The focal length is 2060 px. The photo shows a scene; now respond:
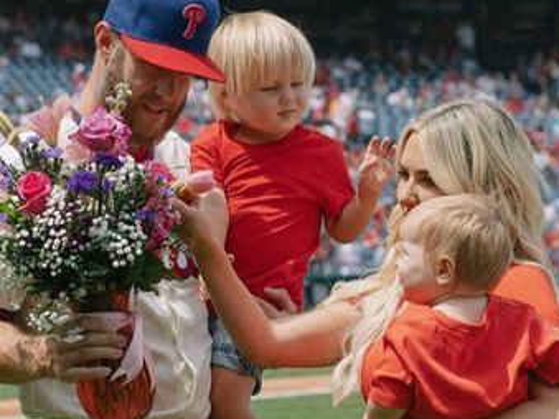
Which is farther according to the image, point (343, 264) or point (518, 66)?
point (518, 66)

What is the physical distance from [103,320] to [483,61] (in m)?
46.1

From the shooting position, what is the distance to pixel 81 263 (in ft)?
12.2

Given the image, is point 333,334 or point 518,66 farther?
point 518,66

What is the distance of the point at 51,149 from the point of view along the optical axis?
3.84m

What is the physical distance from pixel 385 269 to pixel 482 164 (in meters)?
0.30

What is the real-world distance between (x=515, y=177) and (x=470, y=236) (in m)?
0.24

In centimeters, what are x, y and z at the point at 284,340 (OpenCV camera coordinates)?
(1, 26, 417)

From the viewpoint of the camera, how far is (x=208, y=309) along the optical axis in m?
4.38

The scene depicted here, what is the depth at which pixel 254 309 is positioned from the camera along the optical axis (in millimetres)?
4115

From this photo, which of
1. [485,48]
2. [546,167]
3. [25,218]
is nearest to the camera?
[25,218]

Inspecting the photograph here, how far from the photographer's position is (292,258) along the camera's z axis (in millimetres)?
4597

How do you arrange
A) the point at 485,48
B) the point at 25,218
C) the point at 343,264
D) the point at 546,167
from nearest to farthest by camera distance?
the point at 25,218 < the point at 343,264 < the point at 546,167 < the point at 485,48

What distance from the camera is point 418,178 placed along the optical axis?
4068 mm

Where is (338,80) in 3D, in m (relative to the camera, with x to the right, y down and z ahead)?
(1.28, -2.79, 44.75)

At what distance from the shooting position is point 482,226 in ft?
12.6

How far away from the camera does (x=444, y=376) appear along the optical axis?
12.5 ft

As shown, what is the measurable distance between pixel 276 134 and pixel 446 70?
43.2 metres

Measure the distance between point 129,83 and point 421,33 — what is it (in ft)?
151

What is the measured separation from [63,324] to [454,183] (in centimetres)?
81

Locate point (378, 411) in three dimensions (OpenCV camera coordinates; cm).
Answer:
(18, 37, 382)

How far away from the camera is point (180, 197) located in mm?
3988

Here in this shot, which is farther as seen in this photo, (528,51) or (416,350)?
(528,51)
